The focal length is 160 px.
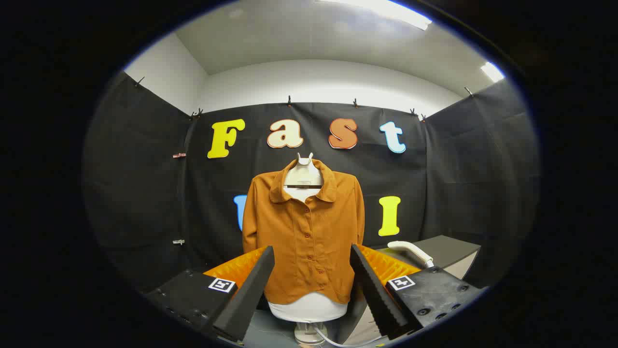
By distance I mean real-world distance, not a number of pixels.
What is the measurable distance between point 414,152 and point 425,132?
0.323 meters

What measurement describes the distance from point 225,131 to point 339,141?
783mm

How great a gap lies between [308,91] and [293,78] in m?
0.240

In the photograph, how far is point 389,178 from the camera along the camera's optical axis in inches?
40.14

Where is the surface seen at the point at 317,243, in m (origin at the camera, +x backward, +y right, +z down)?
(-0.485, 0.017, 0.240)

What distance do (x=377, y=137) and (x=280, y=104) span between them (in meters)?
0.761

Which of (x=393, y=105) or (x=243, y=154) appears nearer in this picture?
(x=243, y=154)

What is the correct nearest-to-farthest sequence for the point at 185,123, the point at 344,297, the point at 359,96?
the point at 344,297 → the point at 185,123 → the point at 359,96

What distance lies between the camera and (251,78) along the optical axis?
3.535ft

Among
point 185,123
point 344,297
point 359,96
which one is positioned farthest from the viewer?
point 359,96

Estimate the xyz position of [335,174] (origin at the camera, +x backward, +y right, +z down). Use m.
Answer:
(-0.562, 0.083, -0.026)

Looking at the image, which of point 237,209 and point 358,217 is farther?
point 237,209

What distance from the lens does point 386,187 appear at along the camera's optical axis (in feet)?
3.308

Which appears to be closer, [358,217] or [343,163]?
[358,217]

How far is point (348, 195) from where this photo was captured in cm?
53.4

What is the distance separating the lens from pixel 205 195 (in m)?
0.848

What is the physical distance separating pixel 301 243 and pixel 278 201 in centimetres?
17.7

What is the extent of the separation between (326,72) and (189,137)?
134.3cm

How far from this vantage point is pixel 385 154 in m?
1.035

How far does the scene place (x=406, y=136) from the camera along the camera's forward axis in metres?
1.075

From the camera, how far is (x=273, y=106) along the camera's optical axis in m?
1.003

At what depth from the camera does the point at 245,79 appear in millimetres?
1070

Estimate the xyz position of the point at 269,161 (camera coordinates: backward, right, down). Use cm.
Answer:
(-93.7, -26.3, -13.5)
